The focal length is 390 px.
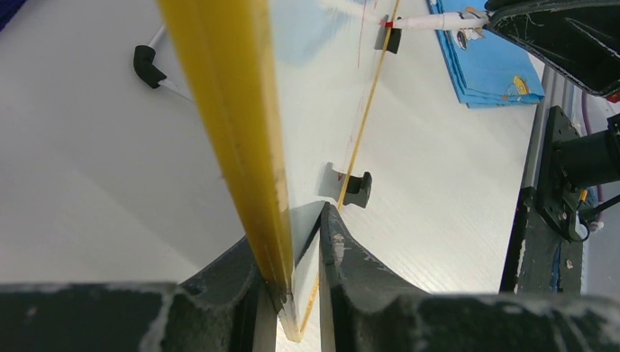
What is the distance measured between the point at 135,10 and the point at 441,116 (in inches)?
11.40

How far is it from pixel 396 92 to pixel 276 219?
0.307 metres

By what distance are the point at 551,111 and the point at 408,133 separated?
1.018ft

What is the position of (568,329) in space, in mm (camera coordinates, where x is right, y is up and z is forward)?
(21, -12, 32)

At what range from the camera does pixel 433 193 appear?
1.152 ft

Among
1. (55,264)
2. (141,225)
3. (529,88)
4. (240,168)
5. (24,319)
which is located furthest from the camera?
(529,88)

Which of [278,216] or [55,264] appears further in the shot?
[55,264]

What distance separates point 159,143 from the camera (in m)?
0.220

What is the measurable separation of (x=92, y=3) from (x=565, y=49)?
0.272m

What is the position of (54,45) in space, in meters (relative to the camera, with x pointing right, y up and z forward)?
(-0.136, 0.069, 0.200)

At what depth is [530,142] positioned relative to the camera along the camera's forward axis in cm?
49.8

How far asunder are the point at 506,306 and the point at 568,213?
1.763ft

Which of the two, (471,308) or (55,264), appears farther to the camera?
(55,264)

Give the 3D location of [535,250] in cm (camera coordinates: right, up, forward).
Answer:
(24.4, -8.0, 42.6)

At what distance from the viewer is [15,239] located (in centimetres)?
17.1

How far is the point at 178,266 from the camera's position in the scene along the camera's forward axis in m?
0.209

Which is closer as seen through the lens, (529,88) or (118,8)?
(118,8)

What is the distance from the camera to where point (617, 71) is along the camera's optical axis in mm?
218

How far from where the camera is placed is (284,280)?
0.321 feet

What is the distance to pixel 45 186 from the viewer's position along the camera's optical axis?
0.599 feet

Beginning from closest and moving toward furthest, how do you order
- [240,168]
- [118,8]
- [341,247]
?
[240,168], [341,247], [118,8]

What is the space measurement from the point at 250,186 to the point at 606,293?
602 millimetres

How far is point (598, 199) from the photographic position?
54.2cm
